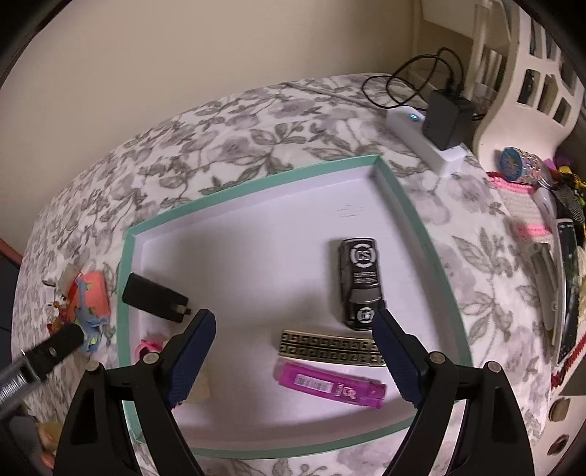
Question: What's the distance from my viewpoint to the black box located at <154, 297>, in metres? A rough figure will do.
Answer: 0.15 metres, roughly.

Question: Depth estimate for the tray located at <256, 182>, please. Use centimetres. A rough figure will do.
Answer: The tray located at <256, 182> sits about 20 centimetres away.

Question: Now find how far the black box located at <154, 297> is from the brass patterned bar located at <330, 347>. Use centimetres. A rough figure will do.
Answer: Straight line: 14 centimetres.

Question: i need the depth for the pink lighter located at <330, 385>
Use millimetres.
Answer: 135 millimetres.

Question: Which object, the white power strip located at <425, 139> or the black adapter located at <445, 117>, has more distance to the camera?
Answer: The more distant is the white power strip.

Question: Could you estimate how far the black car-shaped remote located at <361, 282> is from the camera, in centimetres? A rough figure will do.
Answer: Close to 15 centimetres.

